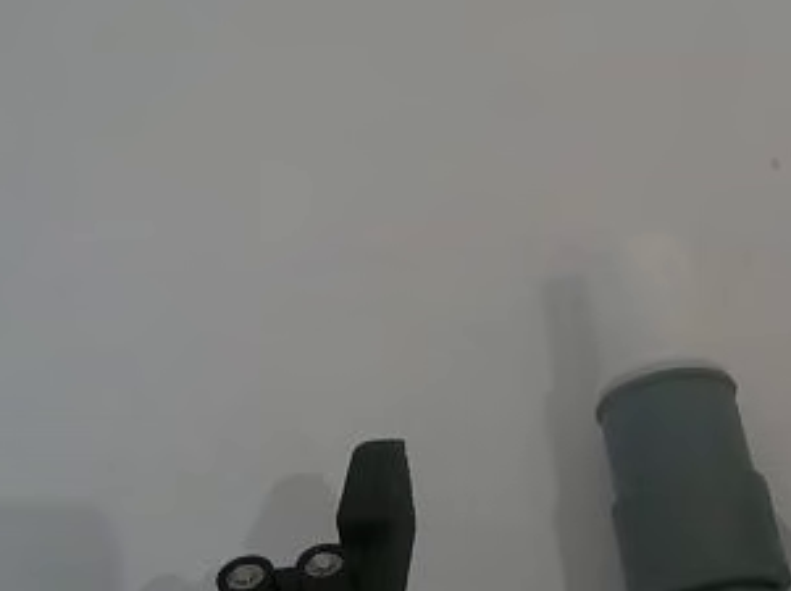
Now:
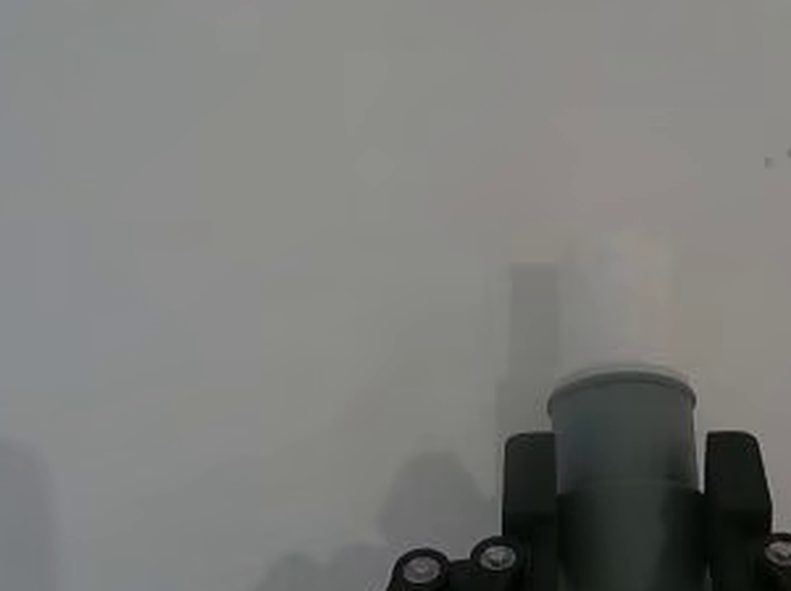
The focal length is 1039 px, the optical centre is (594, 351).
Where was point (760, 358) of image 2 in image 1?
[774, 355]
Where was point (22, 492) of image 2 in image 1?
[76, 521]
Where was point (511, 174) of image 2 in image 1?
[524, 193]
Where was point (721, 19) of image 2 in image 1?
[721, 31]
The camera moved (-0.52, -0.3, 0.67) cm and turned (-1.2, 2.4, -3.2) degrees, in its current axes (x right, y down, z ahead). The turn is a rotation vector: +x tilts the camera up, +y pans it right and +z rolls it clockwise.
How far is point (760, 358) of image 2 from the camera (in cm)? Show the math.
In image 1: (774, 355)
Lens distortion: small
Corrected for the turn = (774, 355) rotated by (1.2, -2.4, 3.2) degrees = (730, 342)
Parallax in x = 730 − 760 = -30 px
Pixels from centre = 730 − 594 = 136 px
Depth = (focal length × move right − pixels from centre × move ahead) / parallax = (1039 × (-0.52) − 136 × 0.67) / (-30) = (-540.28 − 91.12) / (-30) = -631.4 / (-30) = 21.0 cm
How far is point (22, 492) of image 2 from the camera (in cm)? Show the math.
In image 1: (76, 521)
Lens distortion: small
Corrected for the turn = (76, 521) rotated by (1.2, -2.4, 3.2) degrees = (14, 471)
Parallax in y = 471 − 492 = -21 px
Pixels from centre = 471 − 351 = 120 px
Depth = (focal length × move down − pixels from centre × move ahead) / parallax = (1039 × (-0.3) − 120 × 0.67) / (-21) = (-311.7 − 80.4) / (-21) = -392.1 / (-21) = 18.7 cm
